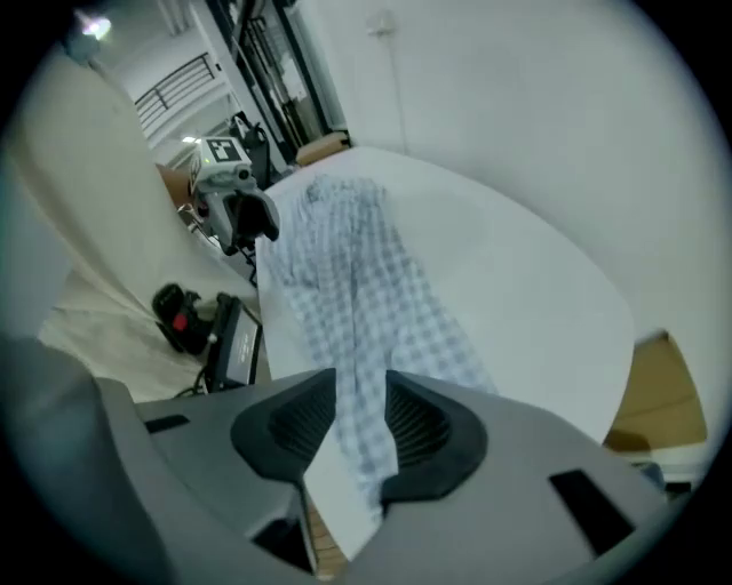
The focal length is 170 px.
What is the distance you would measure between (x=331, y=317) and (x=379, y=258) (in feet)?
0.413

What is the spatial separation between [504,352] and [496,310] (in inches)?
2.34

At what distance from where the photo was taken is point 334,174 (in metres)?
0.583

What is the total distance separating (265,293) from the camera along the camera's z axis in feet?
1.047

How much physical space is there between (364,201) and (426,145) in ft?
1.242

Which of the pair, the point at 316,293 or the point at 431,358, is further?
the point at 316,293

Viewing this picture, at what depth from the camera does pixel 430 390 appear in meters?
0.069

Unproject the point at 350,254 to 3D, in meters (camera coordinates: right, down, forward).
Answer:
(-0.020, -0.062, 0.313)

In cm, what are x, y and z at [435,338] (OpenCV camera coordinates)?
(9.4, 6.5, 20.6)

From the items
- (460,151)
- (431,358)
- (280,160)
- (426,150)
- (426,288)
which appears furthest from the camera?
(280,160)

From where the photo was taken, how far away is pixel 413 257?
0.284m

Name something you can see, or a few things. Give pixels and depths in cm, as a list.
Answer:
- cloth (355, 274): 28.6 cm

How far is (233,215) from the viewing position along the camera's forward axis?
229mm

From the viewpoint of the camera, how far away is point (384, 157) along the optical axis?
1.912 feet

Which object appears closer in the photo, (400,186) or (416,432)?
(416,432)

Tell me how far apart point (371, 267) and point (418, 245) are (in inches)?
3.82

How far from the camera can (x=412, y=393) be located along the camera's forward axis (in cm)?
7.1

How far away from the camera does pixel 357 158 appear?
0.643 metres
